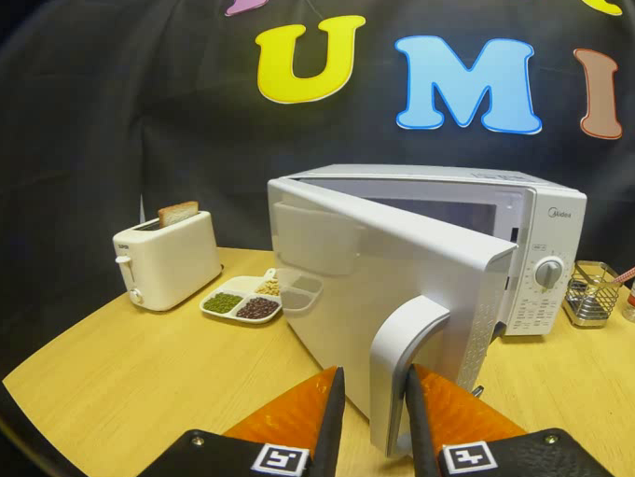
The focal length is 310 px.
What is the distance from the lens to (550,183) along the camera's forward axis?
0.320 metres

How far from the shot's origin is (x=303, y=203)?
0.895 ft

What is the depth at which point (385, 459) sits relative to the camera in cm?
19.5

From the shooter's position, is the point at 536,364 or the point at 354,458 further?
the point at 536,364

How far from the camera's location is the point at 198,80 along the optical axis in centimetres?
78.2

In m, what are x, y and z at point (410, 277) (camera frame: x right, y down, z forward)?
(0.048, 0.023, 0.151)

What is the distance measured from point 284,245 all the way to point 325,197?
0.122 metres

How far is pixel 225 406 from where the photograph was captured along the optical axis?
288 millimetres

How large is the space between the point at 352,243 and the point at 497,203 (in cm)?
21.8

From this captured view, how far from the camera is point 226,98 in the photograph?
776 mm

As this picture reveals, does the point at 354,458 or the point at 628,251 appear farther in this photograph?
the point at 628,251

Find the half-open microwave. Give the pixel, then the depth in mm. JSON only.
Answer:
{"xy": [499, 228], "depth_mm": 323}

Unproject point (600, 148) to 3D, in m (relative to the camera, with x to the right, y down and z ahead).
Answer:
(0.649, -0.263, 0.461)

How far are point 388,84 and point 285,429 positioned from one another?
76.8 centimetres

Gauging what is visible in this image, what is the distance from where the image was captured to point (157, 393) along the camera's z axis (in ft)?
1.002

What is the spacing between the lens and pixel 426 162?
0.664 metres

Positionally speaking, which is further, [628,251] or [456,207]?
[628,251]

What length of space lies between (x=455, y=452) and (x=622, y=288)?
0.647 metres
